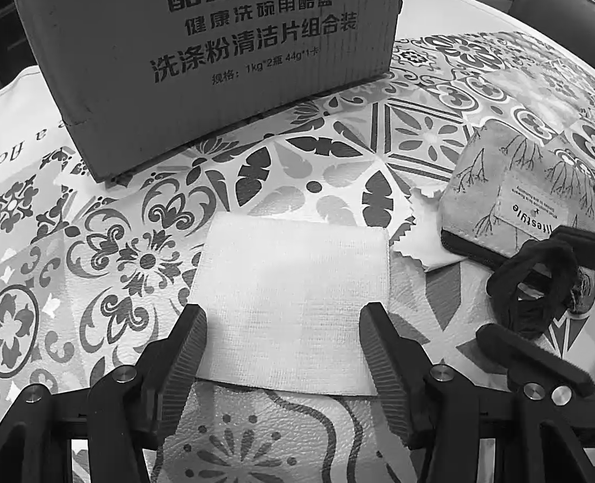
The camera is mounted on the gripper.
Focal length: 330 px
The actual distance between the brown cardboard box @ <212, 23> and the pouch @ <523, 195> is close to 18 centimeters.
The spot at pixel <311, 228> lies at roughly 15 centimeters from the camera.
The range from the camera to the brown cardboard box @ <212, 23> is 13 centimeters.
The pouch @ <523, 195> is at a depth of 14 centimeters.
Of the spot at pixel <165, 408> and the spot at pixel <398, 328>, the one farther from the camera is the spot at pixel <398, 328>.
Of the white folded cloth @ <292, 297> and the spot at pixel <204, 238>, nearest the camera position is the white folded cloth @ <292, 297>.
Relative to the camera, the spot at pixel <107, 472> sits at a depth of 5 centimeters.
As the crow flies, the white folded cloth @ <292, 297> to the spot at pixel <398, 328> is 4 centimeters.
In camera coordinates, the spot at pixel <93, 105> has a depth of 13 centimeters.
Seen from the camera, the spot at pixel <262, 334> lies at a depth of 12 centimeters.
